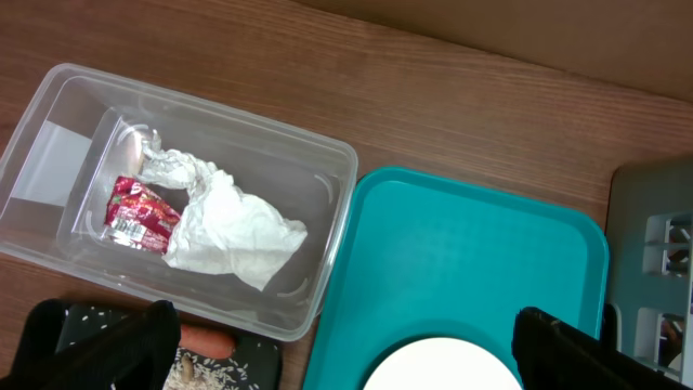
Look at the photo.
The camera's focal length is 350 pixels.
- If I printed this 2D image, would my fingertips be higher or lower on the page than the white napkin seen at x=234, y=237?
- lower
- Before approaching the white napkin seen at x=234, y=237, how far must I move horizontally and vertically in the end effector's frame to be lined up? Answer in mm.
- left by 121 mm, then down by 133 mm
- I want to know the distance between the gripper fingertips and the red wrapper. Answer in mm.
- 361 mm
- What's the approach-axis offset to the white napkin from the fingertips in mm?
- 247 mm
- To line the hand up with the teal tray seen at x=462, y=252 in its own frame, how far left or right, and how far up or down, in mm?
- right by 135 mm, then down by 170 mm
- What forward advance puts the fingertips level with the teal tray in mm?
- 271 mm
